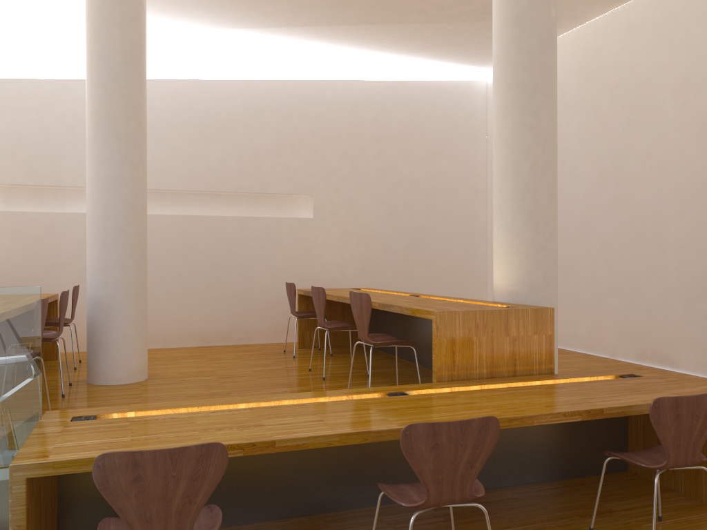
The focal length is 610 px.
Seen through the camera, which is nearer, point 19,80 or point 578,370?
point 578,370

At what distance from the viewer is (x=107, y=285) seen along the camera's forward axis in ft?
14.4

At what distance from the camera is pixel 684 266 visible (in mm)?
4814

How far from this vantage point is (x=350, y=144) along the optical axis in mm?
6995

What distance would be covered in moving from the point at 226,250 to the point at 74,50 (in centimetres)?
251

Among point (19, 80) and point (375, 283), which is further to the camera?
point (375, 283)

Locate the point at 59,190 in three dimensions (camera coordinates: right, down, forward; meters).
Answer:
(-2.99, -0.75, 6.22)

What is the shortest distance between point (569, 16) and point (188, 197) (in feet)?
13.8

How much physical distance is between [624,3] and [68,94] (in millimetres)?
5273

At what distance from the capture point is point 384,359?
217 inches

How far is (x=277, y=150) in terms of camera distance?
672 centimetres

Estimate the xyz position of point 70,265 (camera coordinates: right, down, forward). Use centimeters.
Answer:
(-280, 0, 605)

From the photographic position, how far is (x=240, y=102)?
6.59 m

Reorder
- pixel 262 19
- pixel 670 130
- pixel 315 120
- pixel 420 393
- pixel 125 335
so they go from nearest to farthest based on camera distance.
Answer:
pixel 420 393
pixel 125 335
pixel 670 130
pixel 262 19
pixel 315 120

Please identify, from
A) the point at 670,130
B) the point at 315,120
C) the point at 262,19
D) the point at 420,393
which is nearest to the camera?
the point at 420,393

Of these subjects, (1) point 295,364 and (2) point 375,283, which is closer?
(1) point 295,364

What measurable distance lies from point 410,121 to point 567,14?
2126 millimetres

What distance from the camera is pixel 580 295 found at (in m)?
5.96

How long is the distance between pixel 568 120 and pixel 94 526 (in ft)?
17.8

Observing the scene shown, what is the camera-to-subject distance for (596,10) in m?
5.57

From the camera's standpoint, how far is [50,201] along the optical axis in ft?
20.3

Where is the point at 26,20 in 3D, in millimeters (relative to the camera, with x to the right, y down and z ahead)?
(-3165, -2369, 5927)

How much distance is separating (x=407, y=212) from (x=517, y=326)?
389 centimetres
